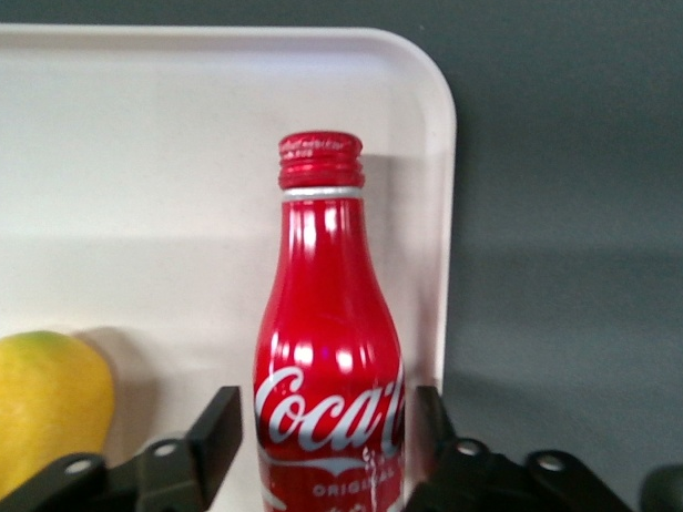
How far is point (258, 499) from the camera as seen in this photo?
0.612 feet

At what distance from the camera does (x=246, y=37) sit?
0.16 meters

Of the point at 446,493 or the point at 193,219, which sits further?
the point at 193,219

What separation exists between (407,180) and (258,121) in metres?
0.06

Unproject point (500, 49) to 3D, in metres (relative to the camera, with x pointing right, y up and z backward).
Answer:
(0.062, 0.081, -0.165)

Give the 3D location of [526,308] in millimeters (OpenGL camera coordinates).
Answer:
(76, -22, -173)

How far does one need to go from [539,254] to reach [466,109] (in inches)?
2.58

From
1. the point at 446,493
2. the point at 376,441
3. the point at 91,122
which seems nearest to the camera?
the point at 446,493

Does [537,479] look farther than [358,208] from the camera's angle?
No

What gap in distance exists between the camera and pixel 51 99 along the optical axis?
6.98 inches

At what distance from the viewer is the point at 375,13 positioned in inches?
6.58

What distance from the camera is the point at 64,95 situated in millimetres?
177

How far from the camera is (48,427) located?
0.15 meters

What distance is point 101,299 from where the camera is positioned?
184 millimetres

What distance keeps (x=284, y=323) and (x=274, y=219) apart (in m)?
0.06

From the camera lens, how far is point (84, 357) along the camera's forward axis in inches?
6.59

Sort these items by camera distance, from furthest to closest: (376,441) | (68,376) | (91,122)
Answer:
(91,122) > (68,376) > (376,441)

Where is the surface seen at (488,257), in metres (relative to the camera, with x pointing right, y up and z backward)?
(0.060, -0.001, -0.173)

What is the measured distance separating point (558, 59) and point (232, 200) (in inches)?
5.55

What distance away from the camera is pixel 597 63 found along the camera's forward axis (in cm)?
16.3

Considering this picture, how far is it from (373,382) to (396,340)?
1.7 centimetres

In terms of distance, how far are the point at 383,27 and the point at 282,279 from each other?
10.8 cm

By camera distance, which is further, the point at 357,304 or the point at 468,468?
the point at 357,304
